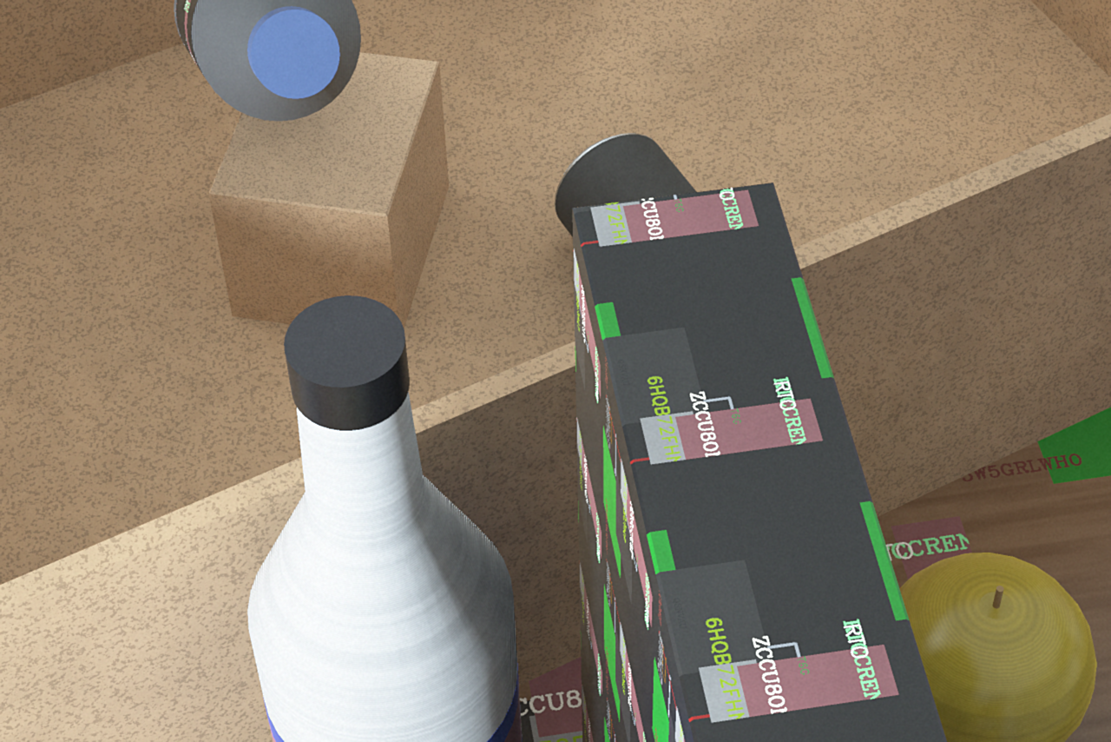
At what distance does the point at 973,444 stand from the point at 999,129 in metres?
0.197

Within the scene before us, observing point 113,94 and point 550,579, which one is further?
point 113,94

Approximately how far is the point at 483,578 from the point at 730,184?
0.415 m

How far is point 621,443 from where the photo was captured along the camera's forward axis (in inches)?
21.91

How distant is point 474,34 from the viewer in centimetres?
107.9

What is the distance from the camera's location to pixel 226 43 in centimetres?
79.7

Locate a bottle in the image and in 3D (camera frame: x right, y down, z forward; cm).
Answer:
(272, 51), at (-9.5, -10.7, 76.7)

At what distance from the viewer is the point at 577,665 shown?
0.855 metres

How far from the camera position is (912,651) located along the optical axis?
50.8cm

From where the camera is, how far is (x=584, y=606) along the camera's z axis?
724mm

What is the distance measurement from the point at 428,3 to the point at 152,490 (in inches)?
12.11

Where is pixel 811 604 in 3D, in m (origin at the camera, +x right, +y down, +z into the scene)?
(0.058, 0.053, 0.516)

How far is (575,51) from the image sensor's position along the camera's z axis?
107.0 cm

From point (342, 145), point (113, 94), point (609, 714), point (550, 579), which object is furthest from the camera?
point (113, 94)

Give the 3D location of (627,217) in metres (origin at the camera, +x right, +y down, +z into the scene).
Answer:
(0.019, -0.040, 0.595)

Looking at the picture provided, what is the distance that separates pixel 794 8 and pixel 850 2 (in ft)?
0.089

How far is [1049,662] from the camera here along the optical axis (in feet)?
2.543

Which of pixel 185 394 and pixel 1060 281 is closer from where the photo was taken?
pixel 1060 281
